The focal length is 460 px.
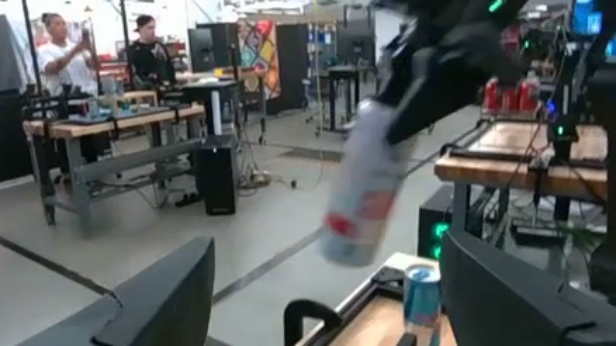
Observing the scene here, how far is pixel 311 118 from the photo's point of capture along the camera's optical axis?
6.865 meters

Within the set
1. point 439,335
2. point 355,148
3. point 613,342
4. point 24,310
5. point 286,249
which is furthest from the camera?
point 286,249

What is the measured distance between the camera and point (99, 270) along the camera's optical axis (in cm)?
297.4

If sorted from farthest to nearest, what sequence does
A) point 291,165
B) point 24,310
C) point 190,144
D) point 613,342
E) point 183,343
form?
1. point 291,165
2. point 190,144
3. point 24,310
4. point 183,343
5. point 613,342

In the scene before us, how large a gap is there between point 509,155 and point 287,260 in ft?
5.436

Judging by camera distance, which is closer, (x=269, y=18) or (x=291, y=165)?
(x=291, y=165)

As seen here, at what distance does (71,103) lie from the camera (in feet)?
11.379

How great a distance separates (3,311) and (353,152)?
2878 millimetres

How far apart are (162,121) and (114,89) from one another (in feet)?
1.552

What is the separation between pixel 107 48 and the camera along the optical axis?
173.52 inches

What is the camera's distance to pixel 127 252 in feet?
10.643

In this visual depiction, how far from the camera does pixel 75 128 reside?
3212mm

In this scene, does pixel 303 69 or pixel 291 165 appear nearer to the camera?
pixel 291 165

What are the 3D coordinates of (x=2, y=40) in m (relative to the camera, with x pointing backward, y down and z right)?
(-4.506, -1.387, -3.183)

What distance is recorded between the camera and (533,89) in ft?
6.705

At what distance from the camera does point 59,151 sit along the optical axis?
3.741 meters

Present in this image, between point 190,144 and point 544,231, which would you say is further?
point 190,144

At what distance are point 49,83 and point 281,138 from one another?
354.6 cm

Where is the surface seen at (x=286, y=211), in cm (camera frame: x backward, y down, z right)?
(-398.8, 33.8, -19.6)

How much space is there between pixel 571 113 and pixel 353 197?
171.8 centimetres

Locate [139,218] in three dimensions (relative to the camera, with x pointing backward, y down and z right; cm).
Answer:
(-392.4, 40.3, -148.6)

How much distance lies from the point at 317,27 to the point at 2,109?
3.946 meters

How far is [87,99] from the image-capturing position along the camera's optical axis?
11.476ft
